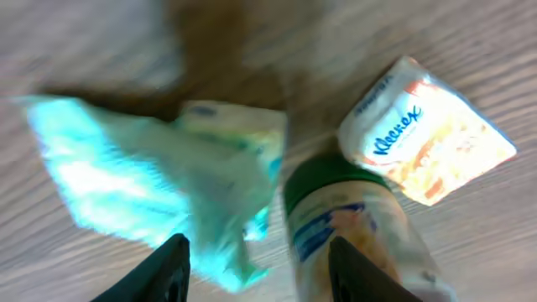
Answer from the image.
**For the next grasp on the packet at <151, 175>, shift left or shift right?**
From what I can see, left.

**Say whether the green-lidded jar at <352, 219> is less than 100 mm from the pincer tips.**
yes

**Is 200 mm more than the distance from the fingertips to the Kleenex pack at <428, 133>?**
yes

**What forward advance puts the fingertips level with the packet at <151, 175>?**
The packet at <151, 175> is 28 mm ahead.

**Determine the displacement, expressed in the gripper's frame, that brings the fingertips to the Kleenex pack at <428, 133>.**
You'd move 76 mm right, 25 mm up and 47 mm forward.

